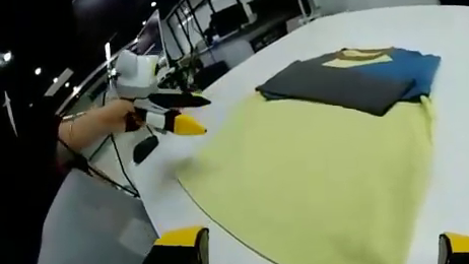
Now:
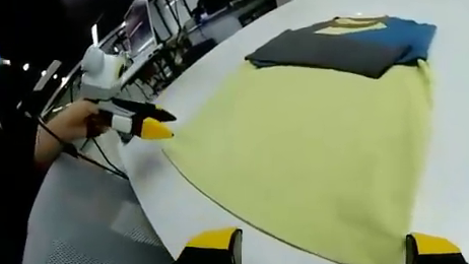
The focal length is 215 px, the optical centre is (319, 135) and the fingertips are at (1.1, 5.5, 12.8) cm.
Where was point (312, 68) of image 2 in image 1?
[319, 103]
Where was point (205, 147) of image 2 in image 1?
[217, 177]
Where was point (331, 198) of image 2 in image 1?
[333, 233]
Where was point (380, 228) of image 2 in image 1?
[377, 261]
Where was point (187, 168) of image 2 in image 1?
[199, 195]
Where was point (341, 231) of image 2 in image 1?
[341, 262]
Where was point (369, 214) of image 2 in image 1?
[367, 248]
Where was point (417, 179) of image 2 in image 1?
[415, 215]
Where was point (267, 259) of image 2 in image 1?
out of view
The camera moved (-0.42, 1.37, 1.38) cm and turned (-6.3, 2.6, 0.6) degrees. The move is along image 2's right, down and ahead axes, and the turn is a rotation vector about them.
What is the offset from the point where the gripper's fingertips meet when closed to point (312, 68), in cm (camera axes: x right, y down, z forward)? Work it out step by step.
Match in image 1: (319, 103)
Lens distortion: too large to triangulate
Depth by eye ≈ 30.8 cm
Right of the camera ≈ -1.1 cm
Down from the camera ≈ -10.0 cm
Offset = (right, down, depth) − fingertips = (-1.1, -10.0, 30.8) − (1.1, 5.5, 12.8) = (-2.2, -15.5, 18.0) cm
Between the fingers? no
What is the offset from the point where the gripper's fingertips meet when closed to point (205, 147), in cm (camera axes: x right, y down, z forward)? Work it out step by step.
Match in image 1: (217, 177)
Lens distortion: too large to triangulate
Depth by eye ≈ 24.7 cm
Right of the camera ≈ -14.6 cm
Down from the camera ≈ 1.5 cm
Offset = (right, down, depth) − fingertips = (-14.6, 1.5, 24.7) − (1.1, 5.5, 12.8) = (-15.7, -4.0, 11.9) cm
Between the fingers? no
